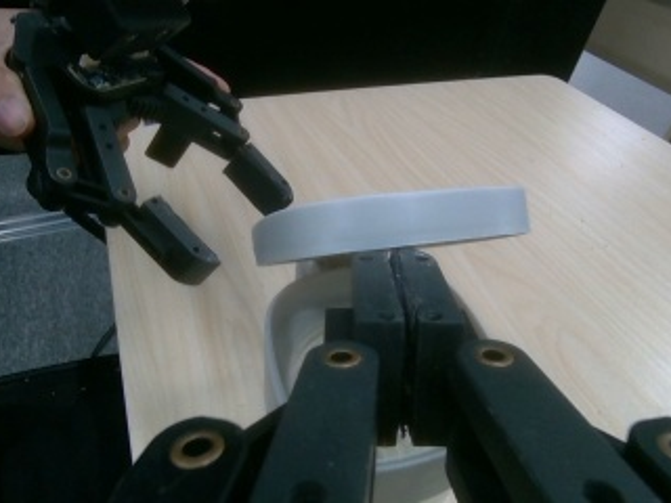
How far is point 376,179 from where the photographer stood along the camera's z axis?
40.6 centimetres

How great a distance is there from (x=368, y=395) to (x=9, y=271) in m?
1.266

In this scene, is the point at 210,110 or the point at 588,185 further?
the point at 588,185

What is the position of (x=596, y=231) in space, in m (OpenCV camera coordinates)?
(0.221, -0.017, 0.379)

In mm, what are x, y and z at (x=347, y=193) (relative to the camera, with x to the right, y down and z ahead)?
(10, -48, 384)

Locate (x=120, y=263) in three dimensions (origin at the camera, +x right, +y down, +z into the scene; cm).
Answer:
(-14.2, 0.8, 30.6)

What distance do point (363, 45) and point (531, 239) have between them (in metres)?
0.816

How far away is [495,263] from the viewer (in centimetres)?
33.7

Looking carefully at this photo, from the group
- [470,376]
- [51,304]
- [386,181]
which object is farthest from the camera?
[51,304]

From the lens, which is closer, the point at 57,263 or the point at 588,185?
the point at 588,185

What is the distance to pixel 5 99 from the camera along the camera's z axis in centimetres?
17.6

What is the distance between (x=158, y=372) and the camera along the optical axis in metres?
0.250

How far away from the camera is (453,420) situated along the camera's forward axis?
0.073 meters

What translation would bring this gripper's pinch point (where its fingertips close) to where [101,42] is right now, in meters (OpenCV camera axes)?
(-0.106, -0.091, 0.073)

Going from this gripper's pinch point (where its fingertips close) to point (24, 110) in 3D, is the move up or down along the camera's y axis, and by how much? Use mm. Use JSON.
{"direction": "up", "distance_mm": 61}

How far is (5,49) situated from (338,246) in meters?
0.184

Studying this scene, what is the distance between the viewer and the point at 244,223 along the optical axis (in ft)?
1.132

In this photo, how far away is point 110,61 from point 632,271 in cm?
37.2

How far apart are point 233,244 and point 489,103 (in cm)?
38.3

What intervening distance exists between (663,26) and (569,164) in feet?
4.739

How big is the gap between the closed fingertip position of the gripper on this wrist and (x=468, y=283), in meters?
0.222

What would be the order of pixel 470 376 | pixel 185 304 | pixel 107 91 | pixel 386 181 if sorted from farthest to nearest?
1. pixel 386 181
2. pixel 185 304
3. pixel 107 91
4. pixel 470 376

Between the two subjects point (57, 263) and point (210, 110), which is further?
point (57, 263)

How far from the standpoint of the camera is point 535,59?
124.6 centimetres

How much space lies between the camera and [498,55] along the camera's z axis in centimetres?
119.1

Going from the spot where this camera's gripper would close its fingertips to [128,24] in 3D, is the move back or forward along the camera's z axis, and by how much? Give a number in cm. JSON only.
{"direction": "forward", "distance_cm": 6.8}

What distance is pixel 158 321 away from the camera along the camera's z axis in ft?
0.898
